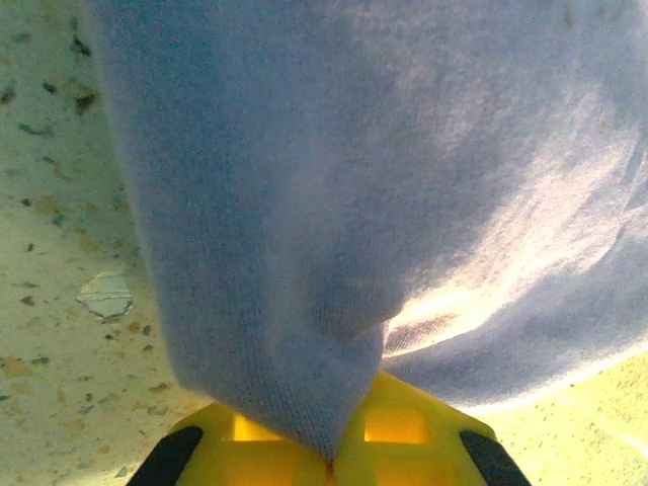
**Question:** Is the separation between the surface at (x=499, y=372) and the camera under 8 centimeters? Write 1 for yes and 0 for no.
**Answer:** 0

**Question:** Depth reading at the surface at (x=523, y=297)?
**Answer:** 11.3 centimeters

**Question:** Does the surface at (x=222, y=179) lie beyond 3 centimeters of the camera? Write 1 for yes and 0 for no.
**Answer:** 1

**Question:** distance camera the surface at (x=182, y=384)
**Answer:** 7.6 centimeters

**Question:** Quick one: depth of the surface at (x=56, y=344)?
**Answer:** 6.7 centimeters

